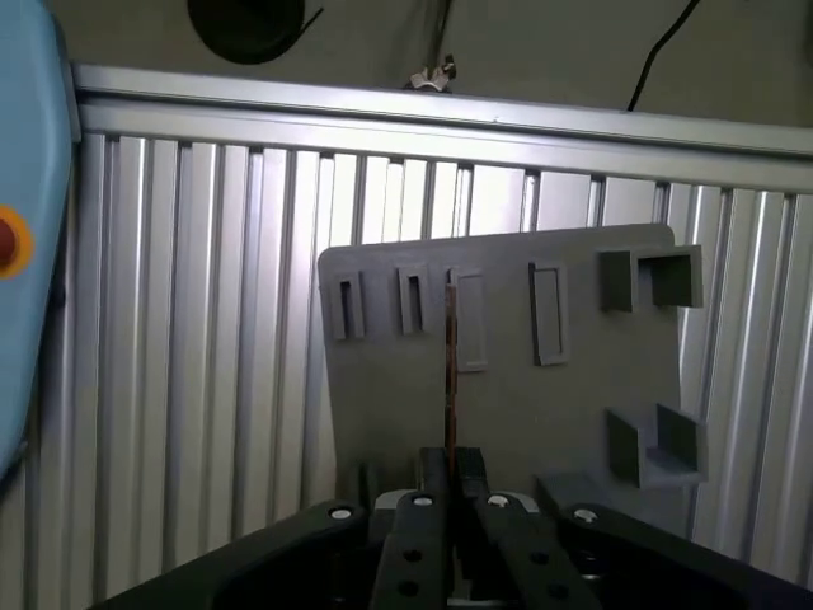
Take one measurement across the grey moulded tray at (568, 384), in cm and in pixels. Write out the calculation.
True size ≈ 20.4 cm
Edges: (330, 385), (677, 377)
Size in pixels = √((677 - 330)² + (385 - 377)²) = 347 px
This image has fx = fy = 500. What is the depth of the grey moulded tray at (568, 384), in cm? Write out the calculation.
Distance = focal length × true size / size in pixels = 500 × 20.4 / 347 = 29.4 cm
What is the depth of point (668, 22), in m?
1.080
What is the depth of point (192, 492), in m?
0.291
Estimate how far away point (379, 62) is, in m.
1.047
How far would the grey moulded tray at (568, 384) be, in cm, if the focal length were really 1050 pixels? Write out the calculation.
Distance = focal length × true size / size in pixels = 1050 × 20.4 / 347 = 61.7 cm
